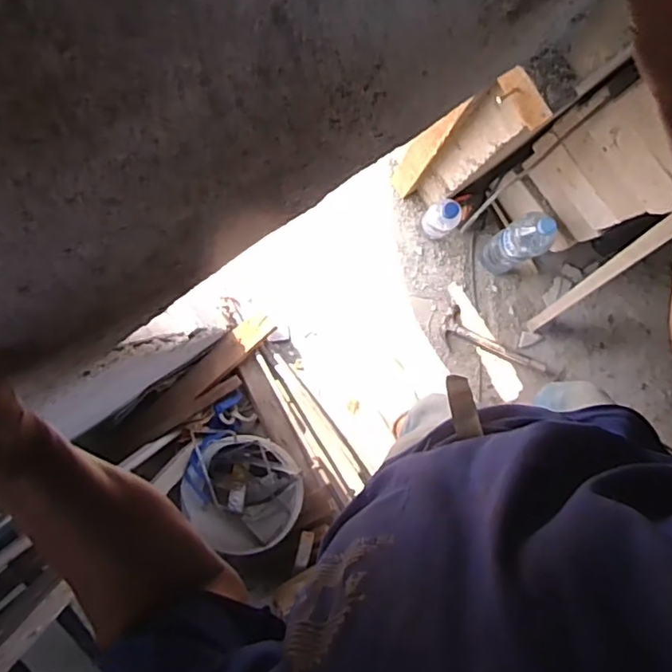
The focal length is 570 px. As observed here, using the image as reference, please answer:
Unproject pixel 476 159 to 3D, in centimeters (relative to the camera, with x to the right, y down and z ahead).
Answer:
(22.4, -28.1, 90.4)

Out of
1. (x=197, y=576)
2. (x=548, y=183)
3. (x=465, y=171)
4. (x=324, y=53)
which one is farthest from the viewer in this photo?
(x=548, y=183)

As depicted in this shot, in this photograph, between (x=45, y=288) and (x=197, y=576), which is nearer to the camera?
(x=45, y=288)

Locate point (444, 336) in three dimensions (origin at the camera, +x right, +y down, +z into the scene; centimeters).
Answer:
(25.9, 0.2, 135.4)

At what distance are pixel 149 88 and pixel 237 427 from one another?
1.209m

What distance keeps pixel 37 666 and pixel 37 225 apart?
4.295 ft

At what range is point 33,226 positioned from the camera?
7.92 inches

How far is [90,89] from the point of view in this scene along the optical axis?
0.147 meters

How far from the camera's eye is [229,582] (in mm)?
440

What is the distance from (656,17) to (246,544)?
1256 mm

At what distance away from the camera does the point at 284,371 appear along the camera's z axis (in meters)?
1.332

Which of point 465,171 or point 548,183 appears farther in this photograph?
point 548,183

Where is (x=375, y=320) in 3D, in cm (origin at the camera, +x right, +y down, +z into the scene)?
(9.5, -3.9, 138.0)

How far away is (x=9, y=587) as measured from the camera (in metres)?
0.981

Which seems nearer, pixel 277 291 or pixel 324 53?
pixel 324 53

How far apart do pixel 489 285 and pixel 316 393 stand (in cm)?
48.8

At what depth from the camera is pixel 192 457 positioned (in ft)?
3.964

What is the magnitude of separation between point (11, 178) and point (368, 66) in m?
0.183

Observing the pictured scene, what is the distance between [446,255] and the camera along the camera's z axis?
1.357m

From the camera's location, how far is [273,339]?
1.348 m

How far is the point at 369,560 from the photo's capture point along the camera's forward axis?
33.1 cm

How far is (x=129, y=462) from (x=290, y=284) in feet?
1.767

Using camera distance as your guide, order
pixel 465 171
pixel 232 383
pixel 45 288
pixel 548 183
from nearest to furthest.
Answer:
pixel 45 288
pixel 465 171
pixel 548 183
pixel 232 383
